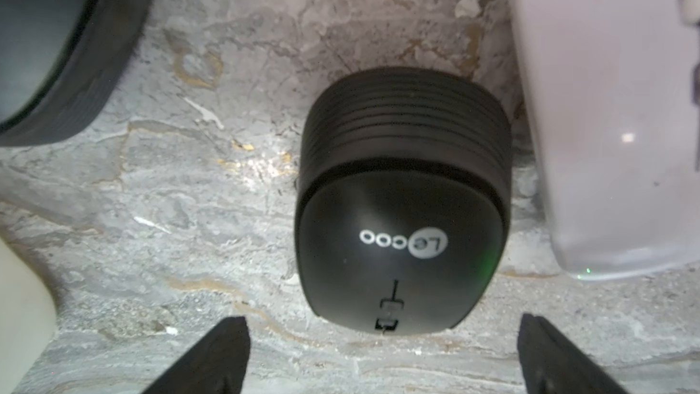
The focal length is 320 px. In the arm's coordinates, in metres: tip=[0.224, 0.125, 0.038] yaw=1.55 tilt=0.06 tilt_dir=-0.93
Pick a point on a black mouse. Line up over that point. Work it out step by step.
Black mouse: at (402, 224)
Going straight down, the gripper lands at: (388, 322)
Error right in the picture ≈ 0.003 m
Error up in the picture ≈ 0.040 m
Picture right, in the arm's axes = (cos(yaw), sin(yaw)) = (cos(1.55), sin(1.55)) = (0.021, 1.000)
Picture up, in the arm's axes = (-sin(yaw), cos(yaw)) = (-1.000, 0.021)
Move = error right × picture right + error up × picture up = 0.003 × (0.021, 1.000) + 0.040 × (-1.000, 0.021) = (-0.040, 0.004) m
New position = tip + move = (0.224, 0.125) + (-0.040, 0.004) = (0.184, 0.129) m
Length of the move = √((-0.040)² + 0.004²) = 0.040 m
Lined up before moving (within 0.02 m)? 0.040 ≥ 0.02, so no
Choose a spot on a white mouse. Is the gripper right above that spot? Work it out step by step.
White mouse: at (666, 91)
Going straight down, the gripper lands at: (388, 322)
Error right in the picture ≈ 0.054 m
Error up in the picture ≈ 0.070 m
Picture right, in the arm's axes = (cos(yaw), sin(yaw)) = (cos(1.55), sin(1.55)) = (0.021, 1.000)
Picture up, in the arm's axes = (-sin(yaw), cos(yaw)) = (-1.000, 0.021)
Move = error right × picture right + error up × picture up = 0.054 × (0.021, 1.000) + 0.070 × (-1.000, 0.021) = (-0.069, 0.055) m
New position = tip + move = (0.224, 0.125) + (-0.069, 0.055) = (0.155, 0.180) m
Length of the move = √((-0.069)² + 0.055²) = 0.088 m
Lined up (within 0.02 m)? 0.088 ≥ 0.02, so no
